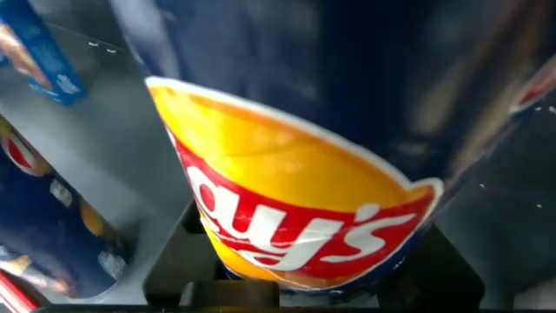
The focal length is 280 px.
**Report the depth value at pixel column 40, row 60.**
The depth is 39.5 cm.

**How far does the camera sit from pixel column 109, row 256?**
Estimated at 25.6 cm.

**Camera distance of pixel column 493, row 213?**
Roughly 22.3 cm.

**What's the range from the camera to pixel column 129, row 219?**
It's roughly 30.1 cm from the lens.

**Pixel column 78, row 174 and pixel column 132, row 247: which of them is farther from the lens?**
That would be pixel column 78, row 174.

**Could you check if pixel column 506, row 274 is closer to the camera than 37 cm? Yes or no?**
Yes

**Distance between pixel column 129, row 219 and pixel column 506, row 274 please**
34.5 cm

